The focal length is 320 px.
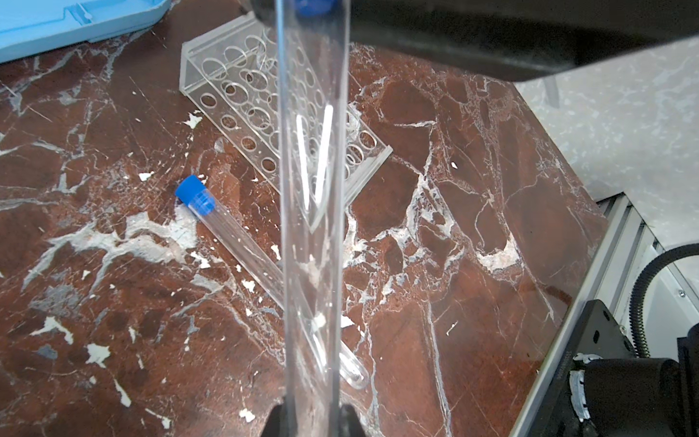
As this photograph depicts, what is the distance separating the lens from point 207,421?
158mm

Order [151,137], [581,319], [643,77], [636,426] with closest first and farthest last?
[151,137] → [636,426] → [581,319] → [643,77]

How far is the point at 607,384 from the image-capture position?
277mm

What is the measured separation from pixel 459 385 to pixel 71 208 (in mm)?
277

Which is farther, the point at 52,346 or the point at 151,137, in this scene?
the point at 151,137

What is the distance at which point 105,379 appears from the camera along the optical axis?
142 mm

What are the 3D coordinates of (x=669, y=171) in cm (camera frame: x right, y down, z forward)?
(40.8, -5.4, 47.3)

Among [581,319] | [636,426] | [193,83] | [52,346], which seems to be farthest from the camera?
[581,319]

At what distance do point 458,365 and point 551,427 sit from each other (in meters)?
0.091

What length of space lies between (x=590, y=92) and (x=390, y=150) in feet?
1.165

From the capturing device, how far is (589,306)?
0.361 meters

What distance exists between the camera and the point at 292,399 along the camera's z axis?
77 millimetres

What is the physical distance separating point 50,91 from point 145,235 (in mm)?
96

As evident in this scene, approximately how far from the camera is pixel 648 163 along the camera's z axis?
48.2 cm

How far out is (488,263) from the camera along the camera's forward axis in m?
0.315

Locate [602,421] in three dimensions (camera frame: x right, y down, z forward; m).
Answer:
(0.199, 0.152, 0.275)

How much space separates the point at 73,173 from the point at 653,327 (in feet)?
1.927

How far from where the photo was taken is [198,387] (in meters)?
0.161

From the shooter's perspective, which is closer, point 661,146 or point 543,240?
point 543,240

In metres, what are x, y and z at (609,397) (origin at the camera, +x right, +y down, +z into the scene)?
(0.201, 0.132, 0.272)

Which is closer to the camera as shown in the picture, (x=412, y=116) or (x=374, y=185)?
(x=374, y=185)

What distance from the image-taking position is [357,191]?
26.5 cm

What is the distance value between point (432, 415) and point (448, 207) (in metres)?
0.165
